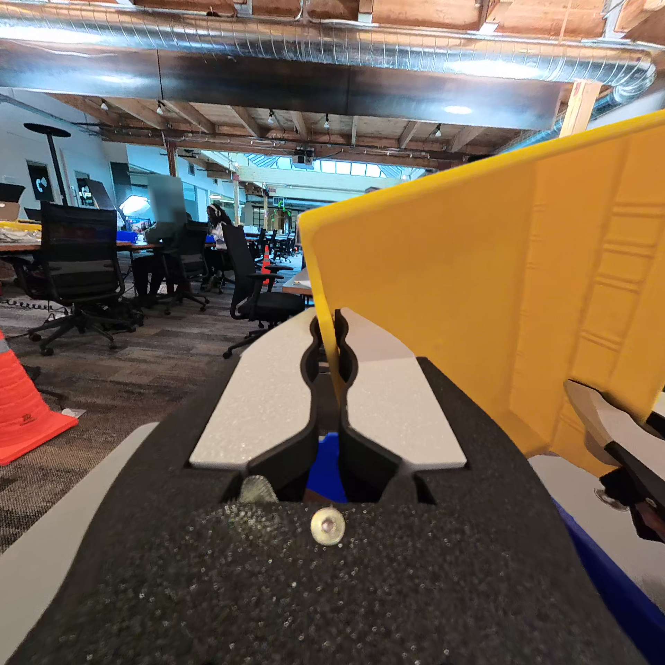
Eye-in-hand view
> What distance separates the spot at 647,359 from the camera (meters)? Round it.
0.2
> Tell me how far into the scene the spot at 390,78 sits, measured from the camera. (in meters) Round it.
3.2
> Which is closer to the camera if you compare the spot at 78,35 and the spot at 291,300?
spot at 291,300
